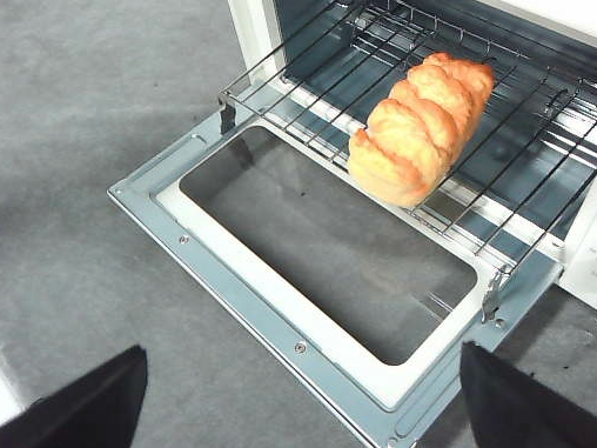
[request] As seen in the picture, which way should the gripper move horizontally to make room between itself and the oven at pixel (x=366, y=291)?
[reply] Left
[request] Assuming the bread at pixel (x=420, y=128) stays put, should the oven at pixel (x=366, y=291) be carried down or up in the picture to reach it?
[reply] Up
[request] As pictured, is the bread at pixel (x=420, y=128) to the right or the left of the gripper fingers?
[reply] Right
